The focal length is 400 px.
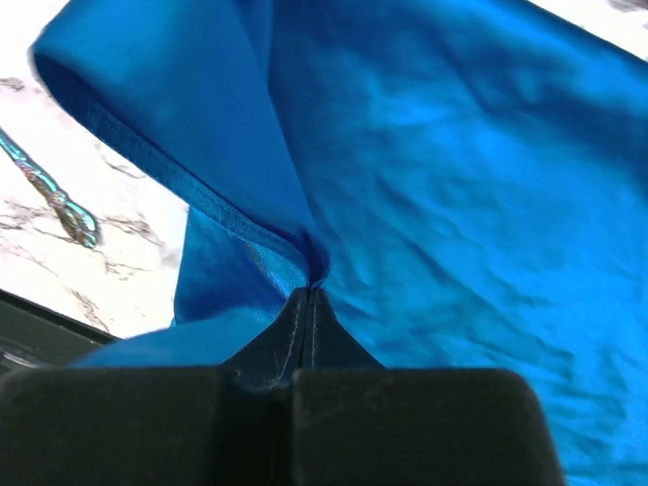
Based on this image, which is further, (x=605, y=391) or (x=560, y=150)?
(x=605, y=391)

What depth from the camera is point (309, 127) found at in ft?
0.601

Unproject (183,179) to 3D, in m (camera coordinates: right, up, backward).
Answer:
(-0.062, 0.028, -0.171)

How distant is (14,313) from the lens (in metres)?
0.313

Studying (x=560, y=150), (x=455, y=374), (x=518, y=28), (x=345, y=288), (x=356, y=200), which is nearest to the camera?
(x=455, y=374)

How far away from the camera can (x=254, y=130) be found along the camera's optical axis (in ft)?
0.551

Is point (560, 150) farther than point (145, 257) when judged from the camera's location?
No

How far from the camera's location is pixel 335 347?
89mm

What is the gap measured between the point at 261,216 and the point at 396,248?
7.5 centimetres

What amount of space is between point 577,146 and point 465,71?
0.192 ft

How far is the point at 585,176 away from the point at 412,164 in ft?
0.246

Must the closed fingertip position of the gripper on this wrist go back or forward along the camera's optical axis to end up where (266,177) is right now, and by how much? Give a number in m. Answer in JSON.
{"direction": "forward", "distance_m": 0.026}

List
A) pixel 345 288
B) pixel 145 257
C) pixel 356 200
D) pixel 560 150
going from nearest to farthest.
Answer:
pixel 560 150, pixel 356 200, pixel 345 288, pixel 145 257

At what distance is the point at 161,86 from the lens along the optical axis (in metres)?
0.151

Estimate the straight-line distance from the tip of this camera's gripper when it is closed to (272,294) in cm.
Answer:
7.6

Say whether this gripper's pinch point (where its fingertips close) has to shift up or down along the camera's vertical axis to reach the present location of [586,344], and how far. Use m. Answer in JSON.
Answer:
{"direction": "down", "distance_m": 0.037}

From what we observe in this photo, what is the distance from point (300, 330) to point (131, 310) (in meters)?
0.226

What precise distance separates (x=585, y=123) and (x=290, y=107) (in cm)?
12.5

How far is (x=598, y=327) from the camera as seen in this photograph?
0.214 meters

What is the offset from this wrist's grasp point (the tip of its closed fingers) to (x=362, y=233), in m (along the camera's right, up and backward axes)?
(0.025, 0.026, -0.060)

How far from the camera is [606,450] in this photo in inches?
10.29

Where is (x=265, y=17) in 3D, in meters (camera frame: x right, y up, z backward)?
(-0.024, 0.089, -0.155)

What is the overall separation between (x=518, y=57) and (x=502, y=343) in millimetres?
156

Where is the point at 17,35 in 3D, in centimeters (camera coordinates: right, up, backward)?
(-14.8, 10.0, -18.9)

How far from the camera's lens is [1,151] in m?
0.228

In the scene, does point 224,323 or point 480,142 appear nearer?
point 480,142

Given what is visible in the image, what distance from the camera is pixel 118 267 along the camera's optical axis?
0.857 feet
